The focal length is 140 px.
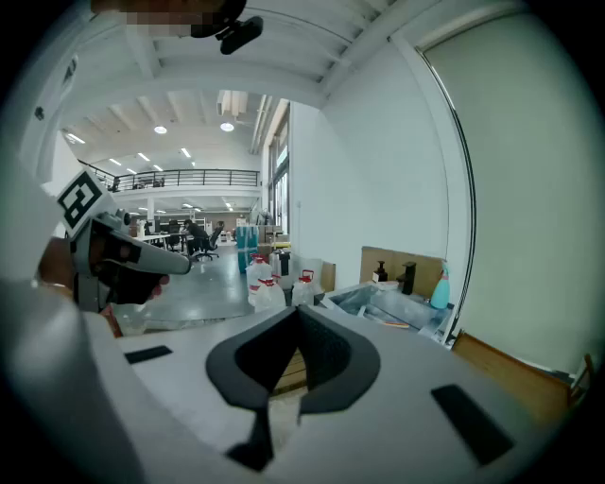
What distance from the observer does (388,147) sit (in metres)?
0.793

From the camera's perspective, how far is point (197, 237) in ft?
10.399

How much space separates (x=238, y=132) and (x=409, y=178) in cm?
658.5

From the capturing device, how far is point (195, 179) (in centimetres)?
499.8

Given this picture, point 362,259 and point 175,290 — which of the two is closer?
point 362,259

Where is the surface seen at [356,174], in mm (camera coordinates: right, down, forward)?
(460, -537, 1103)

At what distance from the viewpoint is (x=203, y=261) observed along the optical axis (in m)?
3.289

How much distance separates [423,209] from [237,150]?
6715 mm

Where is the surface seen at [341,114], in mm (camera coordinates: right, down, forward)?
(405, -1272, 1171)

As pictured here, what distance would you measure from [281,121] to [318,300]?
18.006ft

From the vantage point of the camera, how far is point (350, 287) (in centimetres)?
77.6

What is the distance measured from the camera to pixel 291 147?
2480 mm

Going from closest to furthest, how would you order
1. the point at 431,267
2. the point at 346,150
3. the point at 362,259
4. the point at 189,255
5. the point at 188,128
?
1. the point at 431,267
2. the point at 362,259
3. the point at 346,150
4. the point at 189,255
5. the point at 188,128

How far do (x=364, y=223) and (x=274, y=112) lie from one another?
4793mm

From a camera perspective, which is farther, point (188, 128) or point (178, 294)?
point (188, 128)

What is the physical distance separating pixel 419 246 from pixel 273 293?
3.506 ft

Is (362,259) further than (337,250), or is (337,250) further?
(337,250)

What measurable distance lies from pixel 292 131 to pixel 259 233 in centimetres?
220.8

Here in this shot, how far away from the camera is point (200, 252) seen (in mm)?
3441

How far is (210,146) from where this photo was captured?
4.561m

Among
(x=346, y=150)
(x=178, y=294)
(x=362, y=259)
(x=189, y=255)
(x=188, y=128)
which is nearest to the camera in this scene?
(x=362, y=259)

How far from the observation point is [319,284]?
157.0cm

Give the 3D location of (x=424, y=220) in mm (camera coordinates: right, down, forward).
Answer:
(676, -94, 641)
